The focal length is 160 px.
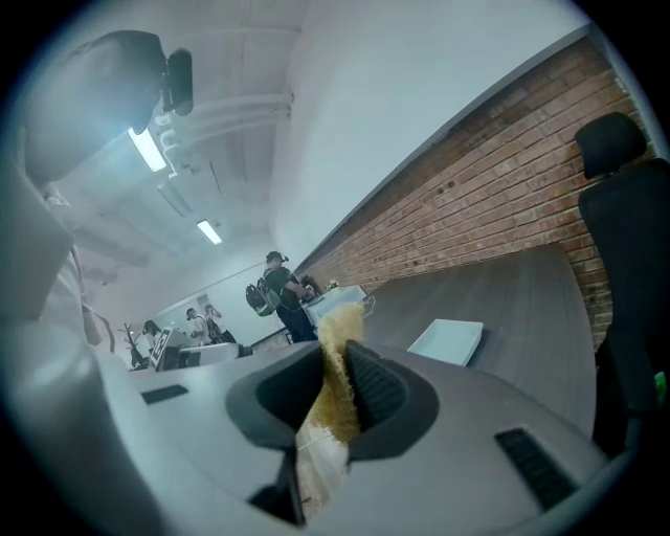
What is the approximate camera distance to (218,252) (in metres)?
3.820

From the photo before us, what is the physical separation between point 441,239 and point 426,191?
0.980 ft

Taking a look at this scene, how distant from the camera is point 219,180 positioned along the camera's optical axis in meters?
2.050

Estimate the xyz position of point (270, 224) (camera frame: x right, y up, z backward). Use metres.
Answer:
(-1.706, 1.063, -4.034)

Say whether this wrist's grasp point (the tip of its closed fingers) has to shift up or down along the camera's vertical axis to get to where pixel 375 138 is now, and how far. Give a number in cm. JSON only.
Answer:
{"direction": "up", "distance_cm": 78.3}

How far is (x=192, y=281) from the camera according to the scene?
3506 mm

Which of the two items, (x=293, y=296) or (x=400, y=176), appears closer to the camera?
(x=400, y=176)

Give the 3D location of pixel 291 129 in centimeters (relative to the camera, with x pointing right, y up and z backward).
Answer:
(-46.8, 149.4, -140.6)

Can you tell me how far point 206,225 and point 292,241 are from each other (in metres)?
1.744

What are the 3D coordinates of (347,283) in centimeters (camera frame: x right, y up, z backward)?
(17.7, -25.9, -208.6)

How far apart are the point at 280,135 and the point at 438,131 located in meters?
1.957

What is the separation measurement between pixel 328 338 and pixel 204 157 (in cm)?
267.8

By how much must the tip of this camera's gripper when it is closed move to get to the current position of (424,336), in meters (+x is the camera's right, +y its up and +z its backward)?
(0.284, -0.169, -0.312)

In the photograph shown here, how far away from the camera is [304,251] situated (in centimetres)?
259.8

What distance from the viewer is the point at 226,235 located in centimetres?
377.3

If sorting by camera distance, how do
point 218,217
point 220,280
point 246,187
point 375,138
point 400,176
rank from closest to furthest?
point 375,138 < point 400,176 < point 246,187 < point 218,217 < point 220,280

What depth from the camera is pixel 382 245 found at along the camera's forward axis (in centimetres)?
128.3

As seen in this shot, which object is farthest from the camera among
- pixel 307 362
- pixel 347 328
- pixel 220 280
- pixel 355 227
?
pixel 220 280

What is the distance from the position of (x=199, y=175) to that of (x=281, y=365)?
289.7cm

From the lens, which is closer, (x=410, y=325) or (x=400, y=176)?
(x=410, y=325)

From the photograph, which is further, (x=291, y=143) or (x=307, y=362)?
(x=291, y=143)

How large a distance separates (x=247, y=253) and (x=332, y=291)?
320.0cm

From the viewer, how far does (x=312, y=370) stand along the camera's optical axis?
90 millimetres

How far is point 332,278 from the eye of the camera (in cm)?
243.7

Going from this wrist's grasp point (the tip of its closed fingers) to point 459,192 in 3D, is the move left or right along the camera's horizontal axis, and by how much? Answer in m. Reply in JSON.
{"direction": "right", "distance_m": 0.653}

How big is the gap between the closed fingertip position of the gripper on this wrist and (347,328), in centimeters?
1.9

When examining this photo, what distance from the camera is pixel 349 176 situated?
108.3 centimetres
